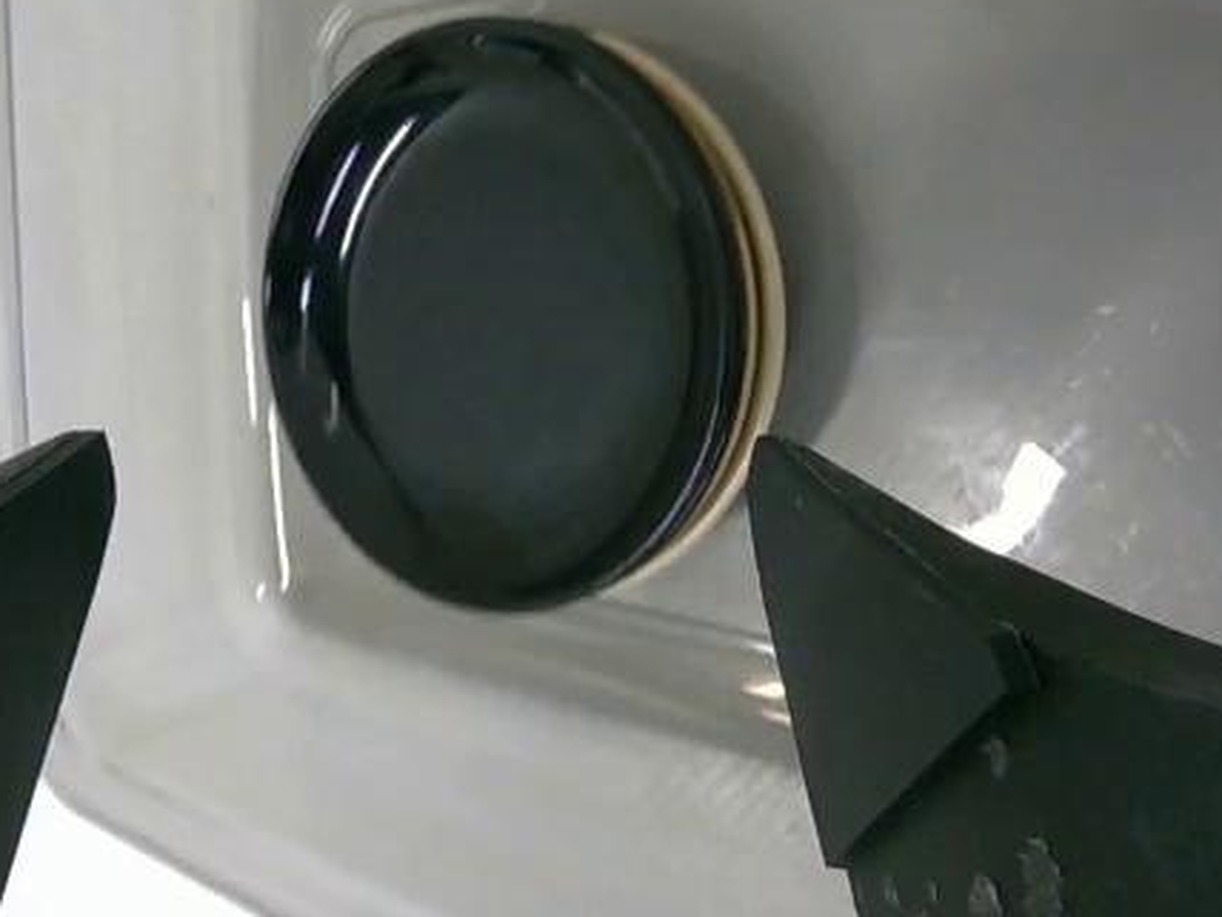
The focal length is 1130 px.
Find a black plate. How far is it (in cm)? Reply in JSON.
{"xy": [509, 298], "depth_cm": 28.1}
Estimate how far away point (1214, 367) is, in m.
0.223
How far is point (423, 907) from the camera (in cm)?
25.9
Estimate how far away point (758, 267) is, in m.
0.249
